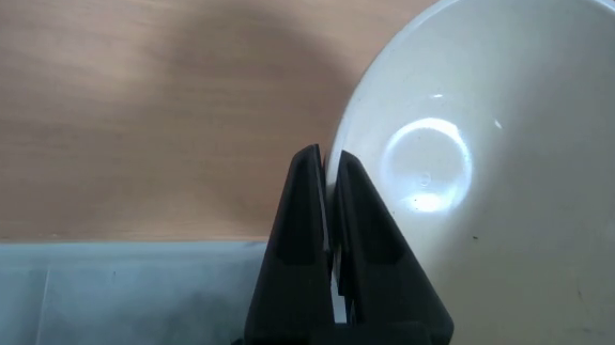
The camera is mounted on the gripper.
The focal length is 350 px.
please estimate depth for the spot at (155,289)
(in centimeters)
83.4
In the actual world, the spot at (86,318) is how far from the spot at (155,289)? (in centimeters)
15.5
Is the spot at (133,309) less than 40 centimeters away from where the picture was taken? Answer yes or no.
no
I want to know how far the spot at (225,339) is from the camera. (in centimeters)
86.1
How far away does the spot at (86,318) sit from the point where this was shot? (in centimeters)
76.8
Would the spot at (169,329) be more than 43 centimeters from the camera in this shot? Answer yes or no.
yes
